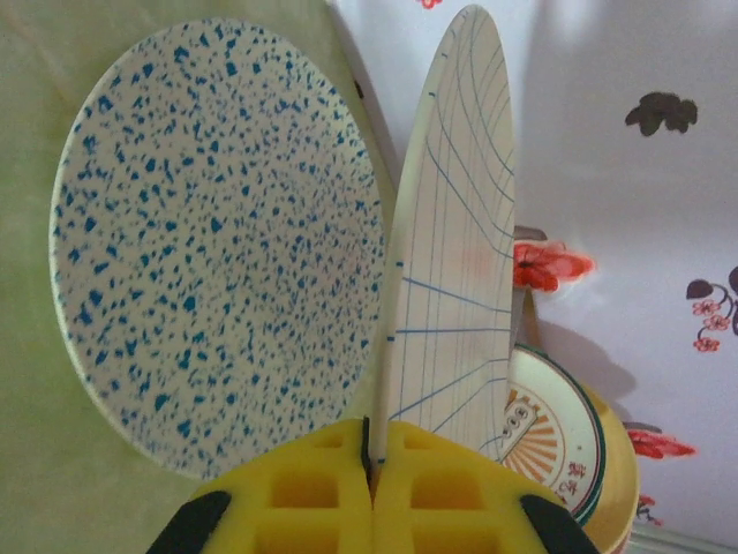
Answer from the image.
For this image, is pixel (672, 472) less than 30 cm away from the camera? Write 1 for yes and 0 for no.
0
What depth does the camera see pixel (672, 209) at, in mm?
356 mm.
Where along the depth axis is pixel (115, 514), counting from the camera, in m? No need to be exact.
0.20 m.
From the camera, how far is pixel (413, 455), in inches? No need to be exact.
3 in.
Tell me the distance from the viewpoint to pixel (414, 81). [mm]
355 mm.
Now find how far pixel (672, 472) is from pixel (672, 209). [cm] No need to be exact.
44 cm.
